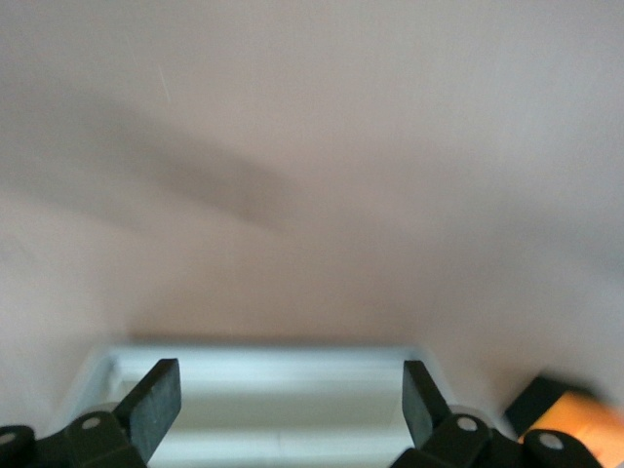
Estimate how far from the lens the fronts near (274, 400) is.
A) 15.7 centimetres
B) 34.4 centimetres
B
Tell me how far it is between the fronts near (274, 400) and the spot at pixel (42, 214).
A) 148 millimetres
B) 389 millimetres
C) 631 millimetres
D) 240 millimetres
D
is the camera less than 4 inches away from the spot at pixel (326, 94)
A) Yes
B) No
B
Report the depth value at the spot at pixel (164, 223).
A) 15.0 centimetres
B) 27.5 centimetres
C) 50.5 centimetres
B
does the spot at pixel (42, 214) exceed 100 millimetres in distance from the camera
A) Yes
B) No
A
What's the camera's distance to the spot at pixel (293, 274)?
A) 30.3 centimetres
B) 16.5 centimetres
A
